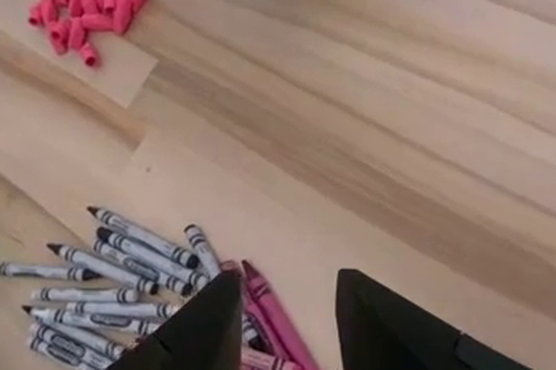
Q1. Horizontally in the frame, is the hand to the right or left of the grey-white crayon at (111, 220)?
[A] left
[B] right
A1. B

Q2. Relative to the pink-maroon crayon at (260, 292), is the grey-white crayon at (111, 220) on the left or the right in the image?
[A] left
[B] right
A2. A

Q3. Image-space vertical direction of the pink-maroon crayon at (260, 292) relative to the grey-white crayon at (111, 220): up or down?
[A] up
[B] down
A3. B

